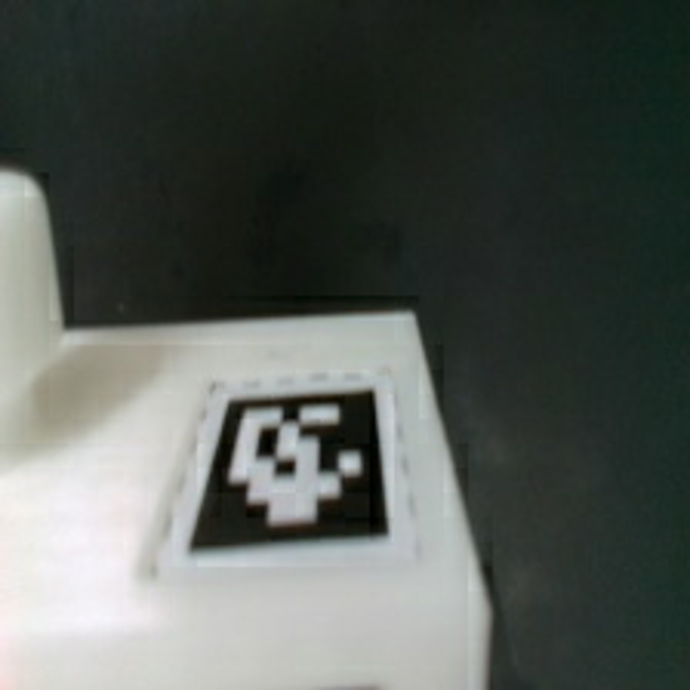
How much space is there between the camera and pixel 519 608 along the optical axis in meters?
0.160

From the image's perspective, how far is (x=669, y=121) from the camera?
0.131m

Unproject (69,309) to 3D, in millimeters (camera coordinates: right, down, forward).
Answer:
(-80, -5, 140)

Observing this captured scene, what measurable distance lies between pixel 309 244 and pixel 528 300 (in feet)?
0.208

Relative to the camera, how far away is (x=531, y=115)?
13.0cm

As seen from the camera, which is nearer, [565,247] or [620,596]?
[565,247]

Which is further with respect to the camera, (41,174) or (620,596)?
(620,596)

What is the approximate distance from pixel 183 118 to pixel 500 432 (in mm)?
104

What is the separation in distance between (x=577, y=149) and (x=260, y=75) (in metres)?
0.086

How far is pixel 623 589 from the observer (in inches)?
6.25

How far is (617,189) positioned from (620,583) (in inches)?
2.89

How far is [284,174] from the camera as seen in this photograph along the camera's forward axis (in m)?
0.133

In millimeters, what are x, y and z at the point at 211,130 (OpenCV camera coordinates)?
(-37, -32, 131)

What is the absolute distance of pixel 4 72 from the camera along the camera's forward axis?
0.127 metres

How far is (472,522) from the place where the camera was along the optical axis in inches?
6.05

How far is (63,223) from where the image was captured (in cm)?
13.5

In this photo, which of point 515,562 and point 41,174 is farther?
point 515,562

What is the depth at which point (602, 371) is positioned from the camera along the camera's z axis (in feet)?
0.474

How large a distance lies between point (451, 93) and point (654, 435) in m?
0.087

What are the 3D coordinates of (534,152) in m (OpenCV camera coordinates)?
(0.050, -0.029, 0.132)

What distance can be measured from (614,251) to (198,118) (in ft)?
0.383
